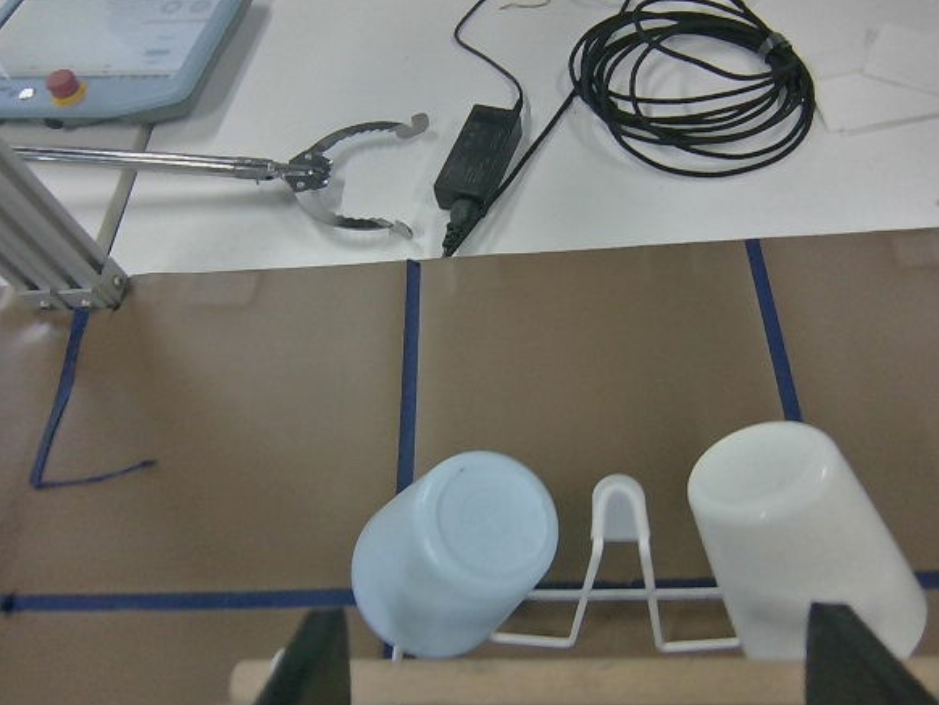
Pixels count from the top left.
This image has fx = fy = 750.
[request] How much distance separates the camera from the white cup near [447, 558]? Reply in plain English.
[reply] Its depth is about 29.7cm.
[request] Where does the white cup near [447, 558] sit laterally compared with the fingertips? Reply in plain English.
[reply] Close to 4.0cm to the left.
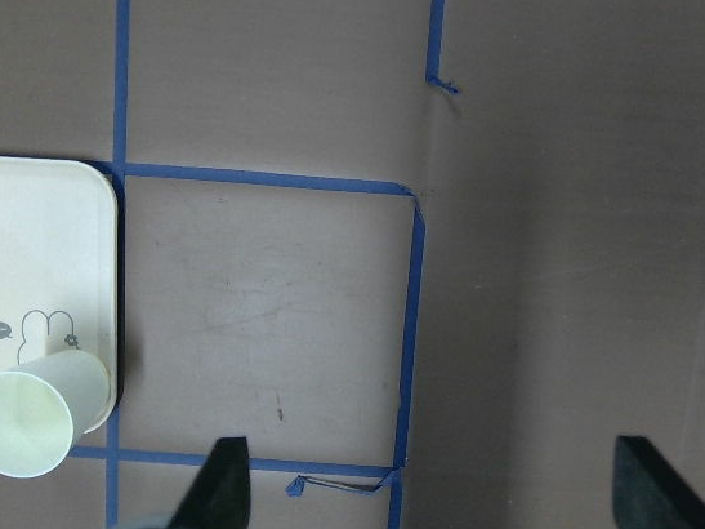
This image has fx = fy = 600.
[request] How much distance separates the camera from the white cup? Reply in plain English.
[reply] Its depth is about 48.0cm.
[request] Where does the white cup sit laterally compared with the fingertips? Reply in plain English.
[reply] Close to 30.0cm to the left.
